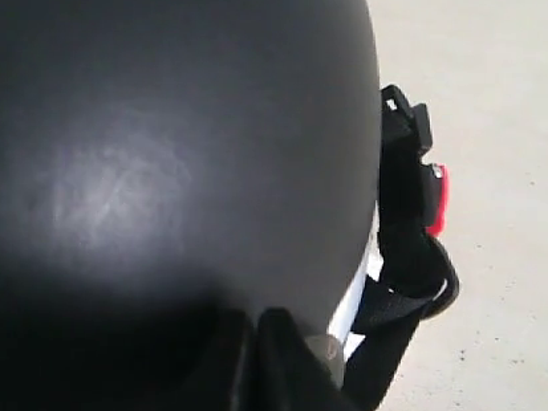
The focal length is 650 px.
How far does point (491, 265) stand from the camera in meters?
0.417

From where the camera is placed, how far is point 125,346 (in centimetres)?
10.9

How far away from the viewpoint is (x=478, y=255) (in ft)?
1.379

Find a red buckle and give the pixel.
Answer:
(435, 200)

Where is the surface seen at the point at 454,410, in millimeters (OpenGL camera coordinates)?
(108, -123, -402)

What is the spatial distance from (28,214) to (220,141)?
36mm

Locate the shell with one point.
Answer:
(104, 133)

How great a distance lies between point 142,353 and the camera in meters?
0.111

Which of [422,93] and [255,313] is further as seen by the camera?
[422,93]

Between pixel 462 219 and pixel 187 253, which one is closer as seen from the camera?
pixel 187 253

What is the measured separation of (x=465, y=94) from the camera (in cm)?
45.0

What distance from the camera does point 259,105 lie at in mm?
122

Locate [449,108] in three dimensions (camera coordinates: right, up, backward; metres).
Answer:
(0.120, 0.067, -0.450)

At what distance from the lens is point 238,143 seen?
12.0 centimetres

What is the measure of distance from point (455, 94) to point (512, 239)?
10.6cm

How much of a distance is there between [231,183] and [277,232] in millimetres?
14

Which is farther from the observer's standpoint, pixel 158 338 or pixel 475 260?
pixel 475 260

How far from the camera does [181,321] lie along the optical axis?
114 mm
